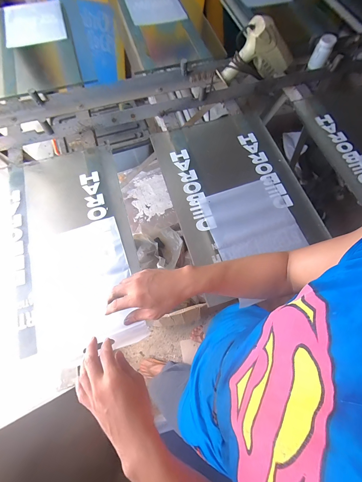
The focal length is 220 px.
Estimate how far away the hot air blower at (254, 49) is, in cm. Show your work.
Edges: (228, 63), (291, 63)
True span ≈ 23.3 cm
Apparent span = 291 − 228 = 63 px
Distance = focal length × true span / apparent span = 220 × 23.3 / 63 = 81.4 cm
